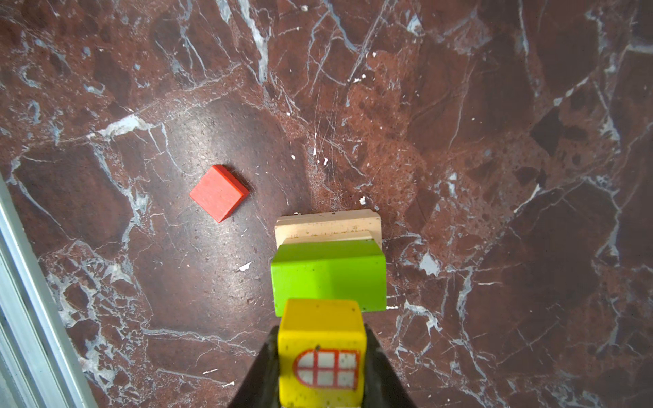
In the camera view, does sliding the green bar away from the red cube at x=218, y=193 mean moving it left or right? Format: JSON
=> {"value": "right"}
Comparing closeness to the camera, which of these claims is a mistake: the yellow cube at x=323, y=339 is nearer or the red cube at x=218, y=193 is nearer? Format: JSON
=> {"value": "the red cube is nearer"}
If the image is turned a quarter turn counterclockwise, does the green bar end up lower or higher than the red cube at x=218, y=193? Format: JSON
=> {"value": "higher"}
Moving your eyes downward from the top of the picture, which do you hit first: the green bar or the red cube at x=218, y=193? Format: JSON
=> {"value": "the red cube"}
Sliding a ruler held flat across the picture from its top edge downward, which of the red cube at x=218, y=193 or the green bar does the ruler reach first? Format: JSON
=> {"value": "the red cube"}
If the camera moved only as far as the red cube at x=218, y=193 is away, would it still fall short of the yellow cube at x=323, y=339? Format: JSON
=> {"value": "no"}
